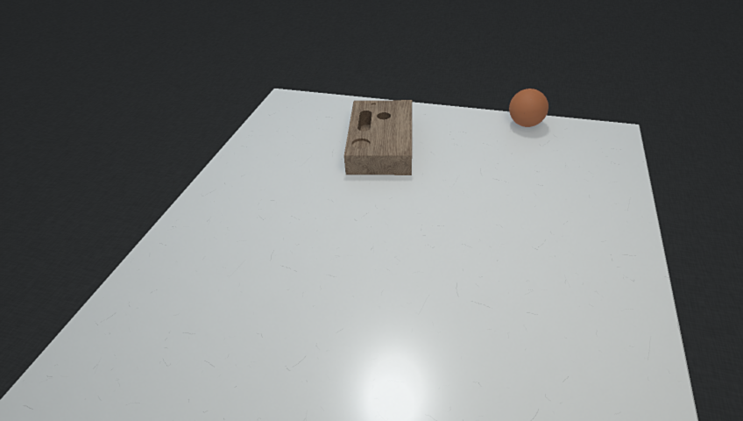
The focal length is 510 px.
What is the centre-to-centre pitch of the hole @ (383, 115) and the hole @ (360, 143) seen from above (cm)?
9 centimeters.
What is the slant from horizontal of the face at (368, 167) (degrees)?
90 deg.
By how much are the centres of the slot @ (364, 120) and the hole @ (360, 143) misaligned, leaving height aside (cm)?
7 centimeters.
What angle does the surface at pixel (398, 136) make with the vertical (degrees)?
90 deg.
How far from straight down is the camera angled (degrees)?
49 deg.
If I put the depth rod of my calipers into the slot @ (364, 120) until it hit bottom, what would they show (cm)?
3 centimeters.
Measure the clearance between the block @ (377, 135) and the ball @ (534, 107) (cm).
17 centimeters.
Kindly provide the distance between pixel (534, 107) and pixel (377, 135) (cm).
28 centimeters.
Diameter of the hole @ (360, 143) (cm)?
3 centimeters.
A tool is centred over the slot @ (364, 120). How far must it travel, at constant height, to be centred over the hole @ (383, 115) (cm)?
4 centimeters.
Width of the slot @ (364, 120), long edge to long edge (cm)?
2 centimeters.
